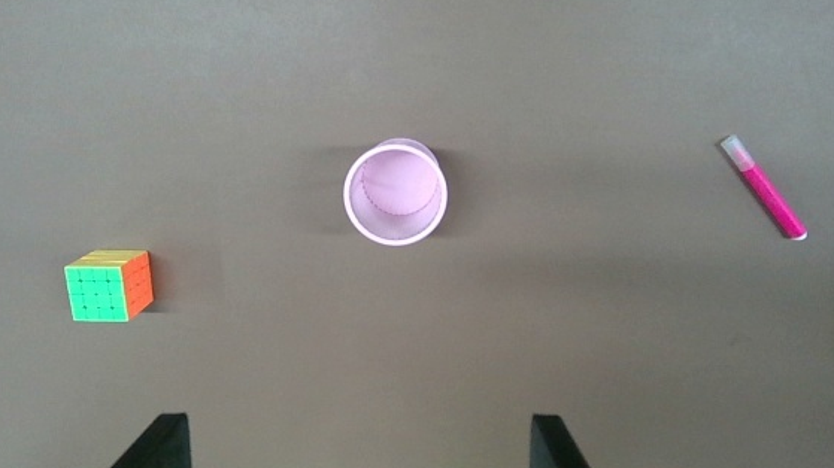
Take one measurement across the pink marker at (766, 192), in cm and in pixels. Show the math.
Real size ≈ 13.1 cm
Opposite edges: (726, 139), (802, 239)
Size in pixels = √((802 - 726)² + (239 - 139)²) = 126 px
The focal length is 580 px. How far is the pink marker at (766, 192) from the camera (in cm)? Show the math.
Distance = focal length · real size / size in pixels = 580 · 13.1 / 126 = 60.3 cm
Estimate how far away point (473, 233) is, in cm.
60.6
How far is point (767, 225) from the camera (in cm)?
58.7
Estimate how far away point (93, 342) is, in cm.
66.2
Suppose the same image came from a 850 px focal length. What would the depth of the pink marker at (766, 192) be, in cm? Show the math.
Distance = focal length · real size / size in pixels = 850 · 13.1 / 126 = 88.4 cm
